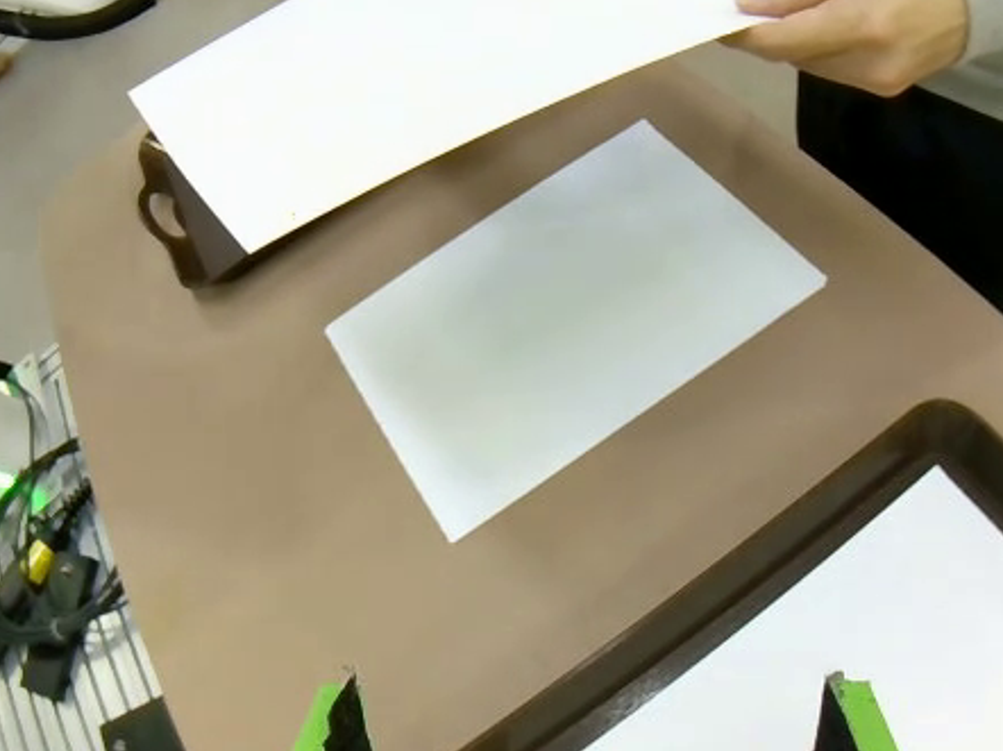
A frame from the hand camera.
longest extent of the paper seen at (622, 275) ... 29.5 centimeters
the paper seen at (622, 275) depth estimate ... 55.3 centimeters
